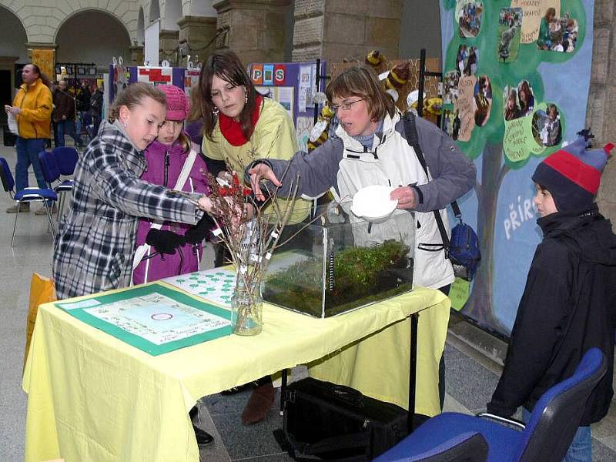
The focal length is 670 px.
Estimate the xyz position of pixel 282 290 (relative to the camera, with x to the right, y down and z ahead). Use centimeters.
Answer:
(-8, 20, 220)

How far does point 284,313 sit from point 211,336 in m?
0.32

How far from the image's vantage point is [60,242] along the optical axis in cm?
241

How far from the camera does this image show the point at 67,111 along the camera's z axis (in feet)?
44.1

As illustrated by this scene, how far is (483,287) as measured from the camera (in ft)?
13.0

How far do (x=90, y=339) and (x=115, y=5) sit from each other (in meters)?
22.5

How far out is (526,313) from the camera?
1.99 m

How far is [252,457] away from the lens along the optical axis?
2.82 m

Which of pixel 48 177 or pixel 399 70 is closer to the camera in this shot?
pixel 399 70

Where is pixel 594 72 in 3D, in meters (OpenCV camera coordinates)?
(1.35, -0.74, 3.13)

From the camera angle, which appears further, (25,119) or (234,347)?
(25,119)

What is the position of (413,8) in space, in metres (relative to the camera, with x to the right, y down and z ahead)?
(1.31, -2.75, 8.27)

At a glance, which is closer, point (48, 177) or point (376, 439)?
point (376, 439)

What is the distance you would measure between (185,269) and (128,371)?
103cm

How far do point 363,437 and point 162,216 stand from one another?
1144 millimetres

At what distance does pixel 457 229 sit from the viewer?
111 inches

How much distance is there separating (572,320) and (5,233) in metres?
6.41

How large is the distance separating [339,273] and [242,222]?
36 centimetres

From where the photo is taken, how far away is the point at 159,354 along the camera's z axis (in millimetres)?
1763

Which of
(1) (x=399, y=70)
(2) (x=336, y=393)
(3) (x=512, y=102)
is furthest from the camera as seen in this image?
(1) (x=399, y=70)

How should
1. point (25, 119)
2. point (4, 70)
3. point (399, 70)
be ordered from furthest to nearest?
point (4, 70), point (25, 119), point (399, 70)

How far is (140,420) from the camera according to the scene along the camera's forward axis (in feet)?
5.64

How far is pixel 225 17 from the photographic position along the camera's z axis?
897 centimetres
